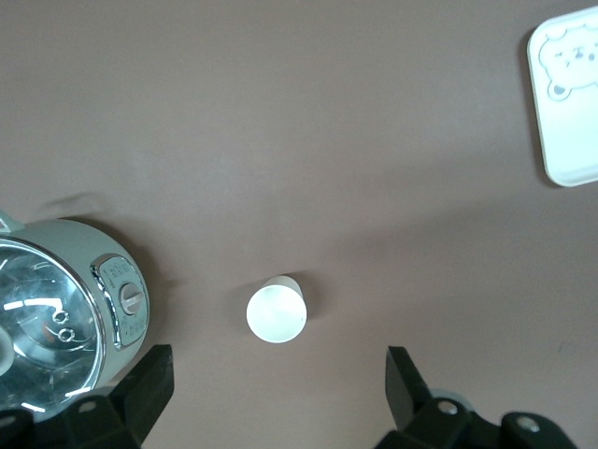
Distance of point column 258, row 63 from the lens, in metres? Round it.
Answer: About 0.50 m.
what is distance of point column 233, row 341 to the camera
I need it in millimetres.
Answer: Estimated at 554 mm.
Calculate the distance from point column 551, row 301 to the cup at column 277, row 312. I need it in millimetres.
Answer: That's roughly 409 mm.
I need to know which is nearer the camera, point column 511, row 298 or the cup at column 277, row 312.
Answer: The cup at column 277, row 312 is nearer.
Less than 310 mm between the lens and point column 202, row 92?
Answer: No.
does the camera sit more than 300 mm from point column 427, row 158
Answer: Yes.
